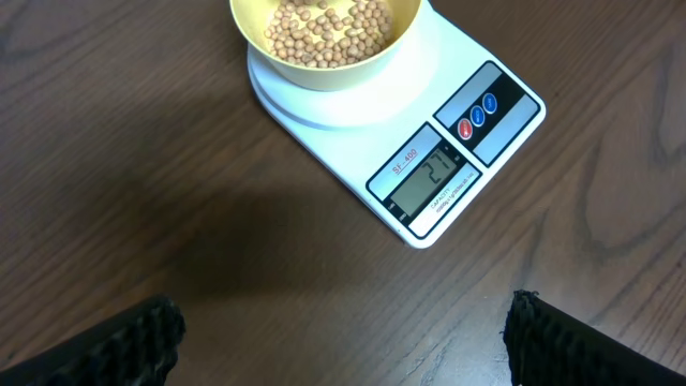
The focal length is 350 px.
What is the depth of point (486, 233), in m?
0.252
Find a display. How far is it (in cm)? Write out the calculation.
Location: (430, 177)
Edge pixels: (414, 173), (434, 191)
Apparent size = sqrt((434 - 414)^2 + (191 - 173)^2) = 27 px
Actual size: about 1.9 cm
Distance from the camera = focal length * actual size / apparent size = 350 * 1.9 / 27 = 24.6 cm
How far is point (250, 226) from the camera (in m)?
0.252
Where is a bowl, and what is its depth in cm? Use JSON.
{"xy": [344, 75], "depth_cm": 20.4}
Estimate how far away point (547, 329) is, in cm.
8.1
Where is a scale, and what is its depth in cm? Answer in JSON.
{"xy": [415, 134], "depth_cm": 25.2}
